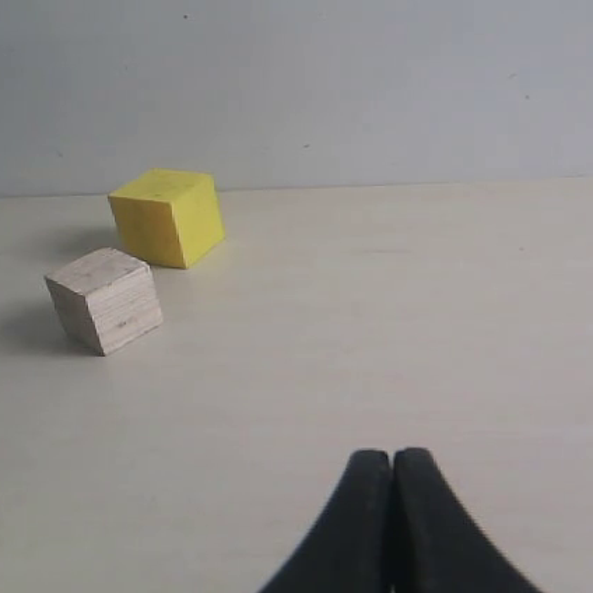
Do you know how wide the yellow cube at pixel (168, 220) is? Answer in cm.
8.3
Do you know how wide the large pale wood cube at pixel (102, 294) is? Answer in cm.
7.2
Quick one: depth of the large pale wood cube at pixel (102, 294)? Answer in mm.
456
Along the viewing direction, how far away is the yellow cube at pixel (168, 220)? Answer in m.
0.547
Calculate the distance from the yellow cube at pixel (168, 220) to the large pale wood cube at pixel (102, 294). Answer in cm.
11.0
